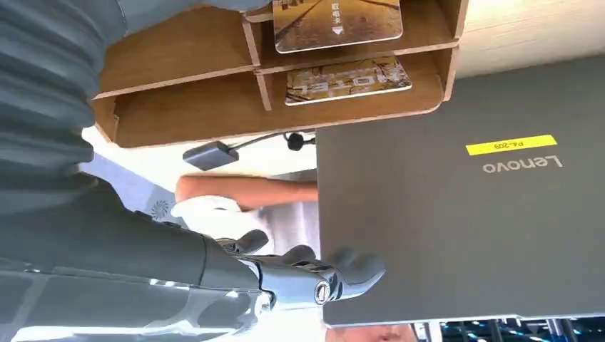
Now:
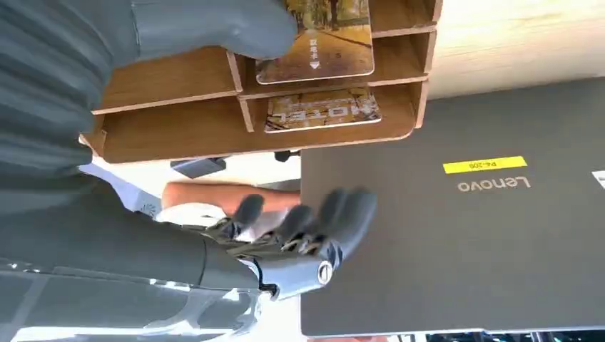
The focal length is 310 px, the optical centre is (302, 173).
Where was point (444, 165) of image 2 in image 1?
[468, 147]
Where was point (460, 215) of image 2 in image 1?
[486, 197]
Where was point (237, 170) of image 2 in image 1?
[249, 161]
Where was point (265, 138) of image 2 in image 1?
[283, 118]
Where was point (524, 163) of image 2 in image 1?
[553, 142]
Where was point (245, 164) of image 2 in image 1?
[258, 155]
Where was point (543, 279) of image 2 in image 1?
[581, 262]
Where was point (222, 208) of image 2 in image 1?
[236, 200]
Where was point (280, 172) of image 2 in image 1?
[294, 162]
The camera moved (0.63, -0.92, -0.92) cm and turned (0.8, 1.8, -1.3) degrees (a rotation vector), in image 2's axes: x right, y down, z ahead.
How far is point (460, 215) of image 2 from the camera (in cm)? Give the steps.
Same point in image 1: (486, 197)
Lens distortion: small
Corrected for the turn = (486, 197) rotated by (-0.8, -1.8, 1.3) degrees = (473, 205)
Parallax in x = 473 − 460 = 13 px
Pixels from centre = 473 − 302 = 171 px
Depth = (focal length × move right − pixels from centre × move ahead) ÷ parallax = (310 × 0.63 − 171 × (-0.92)) ÷ 13 = (195.3 − (-157.32)) ÷ 13 = 352.62 ÷ 13 = 27.1 cm
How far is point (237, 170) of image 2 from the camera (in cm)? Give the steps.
Same point in image 1: (249, 161)
Lens distortion: small
Corrected for the turn = (249, 161) rotated by (-0.8, -1.8, 1.3) degrees = (239, 164)
Parallax in y = 164 − 170 = -6 px, too small to triangulate
Depth by eye ≈ 52.0 cm
